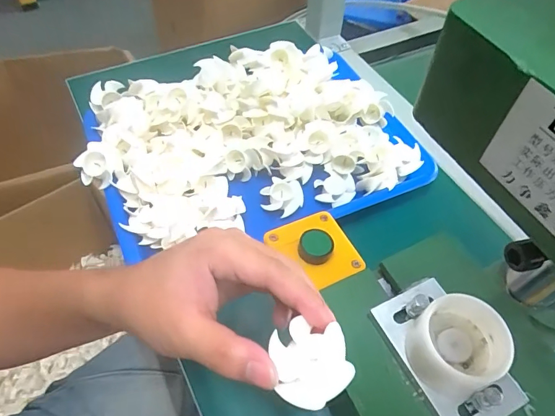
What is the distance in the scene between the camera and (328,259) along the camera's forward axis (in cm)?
33.7

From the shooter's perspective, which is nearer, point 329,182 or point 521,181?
point 521,181

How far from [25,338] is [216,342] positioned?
0.185 m

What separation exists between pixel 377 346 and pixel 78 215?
31.01 inches

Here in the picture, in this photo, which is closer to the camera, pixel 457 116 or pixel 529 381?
pixel 457 116

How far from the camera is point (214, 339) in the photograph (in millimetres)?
209

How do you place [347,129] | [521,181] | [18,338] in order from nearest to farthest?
[521,181]
[18,338]
[347,129]

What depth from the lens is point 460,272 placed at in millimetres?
344

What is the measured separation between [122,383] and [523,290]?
17.36 inches

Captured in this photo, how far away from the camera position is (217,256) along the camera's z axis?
0.748 feet

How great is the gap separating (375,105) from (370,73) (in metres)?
0.187

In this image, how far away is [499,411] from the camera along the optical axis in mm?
267

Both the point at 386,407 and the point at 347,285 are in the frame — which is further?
the point at 347,285

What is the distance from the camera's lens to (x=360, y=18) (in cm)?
67.7

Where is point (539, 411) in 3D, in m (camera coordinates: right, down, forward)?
(0.177, 0.138, 0.278)

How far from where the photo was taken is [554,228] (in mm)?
109

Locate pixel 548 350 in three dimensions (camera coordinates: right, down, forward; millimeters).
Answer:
(201, 106, 305)

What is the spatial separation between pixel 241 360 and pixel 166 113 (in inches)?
11.89

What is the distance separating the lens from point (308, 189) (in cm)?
44.2

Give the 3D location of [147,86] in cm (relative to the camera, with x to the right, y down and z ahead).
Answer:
(-14.3, -13.3, 45.3)

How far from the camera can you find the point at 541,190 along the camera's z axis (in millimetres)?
108

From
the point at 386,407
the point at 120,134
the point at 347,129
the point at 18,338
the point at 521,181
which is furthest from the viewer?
the point at 347,129

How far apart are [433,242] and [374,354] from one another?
11.2cm
